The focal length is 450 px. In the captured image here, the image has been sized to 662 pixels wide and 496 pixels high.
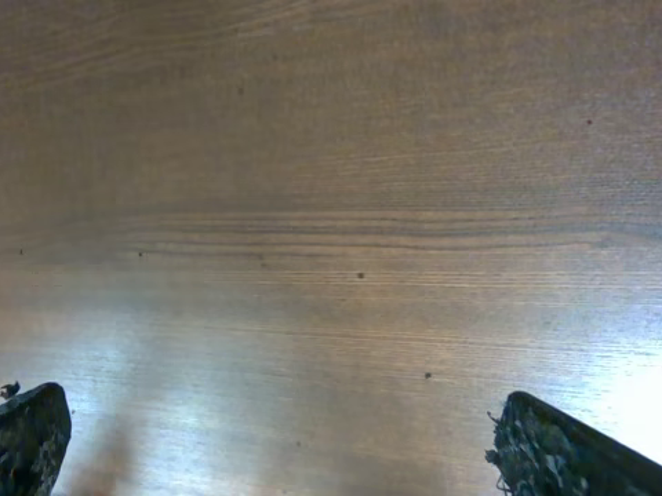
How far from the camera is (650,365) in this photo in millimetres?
313

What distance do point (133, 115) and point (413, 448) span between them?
368 mm

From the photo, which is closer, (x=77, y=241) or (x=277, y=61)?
(x=277, y=61)

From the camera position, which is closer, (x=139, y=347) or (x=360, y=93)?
(x=360, y=93)

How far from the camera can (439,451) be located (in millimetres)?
367

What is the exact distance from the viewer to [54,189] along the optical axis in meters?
0.42

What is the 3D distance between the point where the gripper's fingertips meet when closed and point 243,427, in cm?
35.6

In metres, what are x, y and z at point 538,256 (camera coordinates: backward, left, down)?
(-0.316, -0.139, 0.006)

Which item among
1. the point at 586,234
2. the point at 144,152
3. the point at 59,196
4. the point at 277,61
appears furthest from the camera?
the point at 59,196

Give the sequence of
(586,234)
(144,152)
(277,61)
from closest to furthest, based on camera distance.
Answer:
(586,234)
(277,61)
(144,152)

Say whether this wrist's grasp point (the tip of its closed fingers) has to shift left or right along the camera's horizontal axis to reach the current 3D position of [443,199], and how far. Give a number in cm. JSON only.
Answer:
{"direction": "right", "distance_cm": 8.8}

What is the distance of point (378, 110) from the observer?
0.32m

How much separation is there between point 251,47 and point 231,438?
1.146ft

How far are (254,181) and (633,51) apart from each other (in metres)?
0.26

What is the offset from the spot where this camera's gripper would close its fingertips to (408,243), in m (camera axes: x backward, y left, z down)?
(-0.242, -0.066, -0.038)

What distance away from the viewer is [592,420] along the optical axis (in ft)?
1.08

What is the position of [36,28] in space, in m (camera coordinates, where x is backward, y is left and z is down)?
(-0.382, 0.269, -0.202)

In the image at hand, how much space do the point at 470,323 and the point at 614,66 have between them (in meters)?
0.18

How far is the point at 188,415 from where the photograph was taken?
43.0cm

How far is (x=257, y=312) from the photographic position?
38.4 cm

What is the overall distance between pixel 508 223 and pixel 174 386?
0.33 metres

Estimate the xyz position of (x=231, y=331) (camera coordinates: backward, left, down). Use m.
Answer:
(-0.395, 0.090, 0.075)

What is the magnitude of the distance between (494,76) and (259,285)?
233 mm

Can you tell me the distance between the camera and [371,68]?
1.040ft

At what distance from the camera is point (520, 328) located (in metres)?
0.33

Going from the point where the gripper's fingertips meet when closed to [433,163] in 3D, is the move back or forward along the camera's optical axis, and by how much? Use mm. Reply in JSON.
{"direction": "forward", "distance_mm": 226}

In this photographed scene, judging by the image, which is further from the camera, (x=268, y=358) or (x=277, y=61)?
(x=268, y=358)
